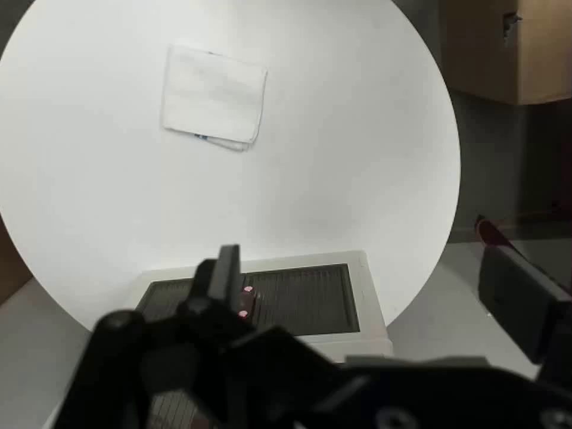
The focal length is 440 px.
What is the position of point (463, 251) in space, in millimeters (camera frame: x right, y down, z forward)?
(538, 111, 1337)

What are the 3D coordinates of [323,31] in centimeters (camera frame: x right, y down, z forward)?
(5.9, -29.1, 69.5)

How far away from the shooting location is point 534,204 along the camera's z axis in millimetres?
1309

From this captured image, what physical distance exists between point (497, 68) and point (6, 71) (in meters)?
1.031

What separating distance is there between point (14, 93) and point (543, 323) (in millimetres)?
889

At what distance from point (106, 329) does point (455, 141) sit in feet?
2.466

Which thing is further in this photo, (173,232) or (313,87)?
(173,232)

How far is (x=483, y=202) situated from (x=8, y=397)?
4.565 ft

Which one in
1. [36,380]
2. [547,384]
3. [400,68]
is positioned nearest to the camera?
[547,384]

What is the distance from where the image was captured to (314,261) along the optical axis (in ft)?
2.699

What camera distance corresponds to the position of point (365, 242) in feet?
2.743

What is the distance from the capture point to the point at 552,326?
0.402ft

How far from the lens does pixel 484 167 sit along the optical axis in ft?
4.306

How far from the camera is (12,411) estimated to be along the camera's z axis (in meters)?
0.989

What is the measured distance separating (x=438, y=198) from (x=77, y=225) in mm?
700

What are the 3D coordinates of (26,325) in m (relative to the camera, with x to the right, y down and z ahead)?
(-0.775, 0.332, 1.289)

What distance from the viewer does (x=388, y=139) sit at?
757 millimetres

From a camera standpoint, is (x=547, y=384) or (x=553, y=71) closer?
(x=547, y=384)

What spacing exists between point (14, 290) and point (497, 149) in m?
1.574

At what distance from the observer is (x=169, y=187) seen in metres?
0.819

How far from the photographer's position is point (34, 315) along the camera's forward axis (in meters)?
1.335

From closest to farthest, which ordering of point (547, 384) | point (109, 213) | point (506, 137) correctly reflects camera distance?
point (547, 384)
point (109, 213)
point (506, 137)

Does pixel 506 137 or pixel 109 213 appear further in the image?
pixel 506 137
